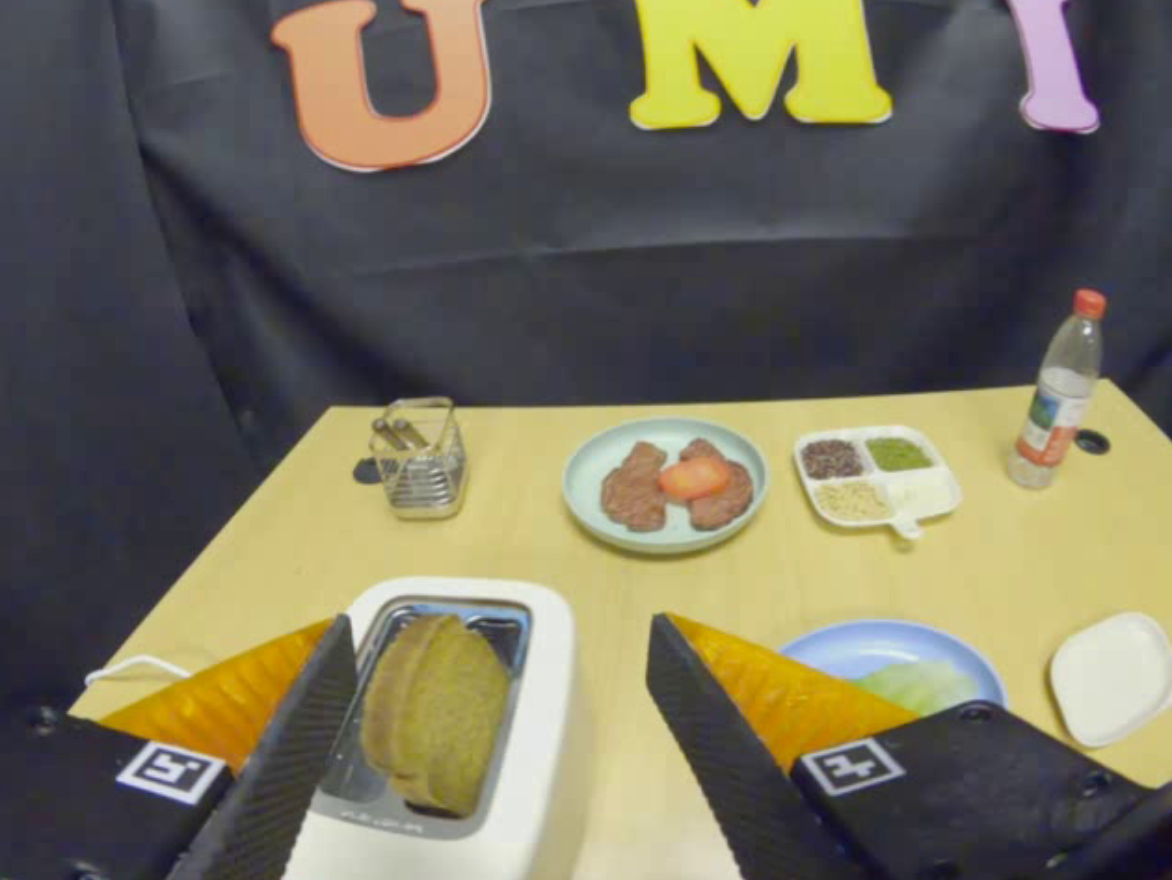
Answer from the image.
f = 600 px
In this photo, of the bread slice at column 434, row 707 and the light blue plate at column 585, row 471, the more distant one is the light blue plate.
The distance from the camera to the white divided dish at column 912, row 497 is 484 mm.
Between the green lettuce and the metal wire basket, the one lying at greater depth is the metal wire basket.
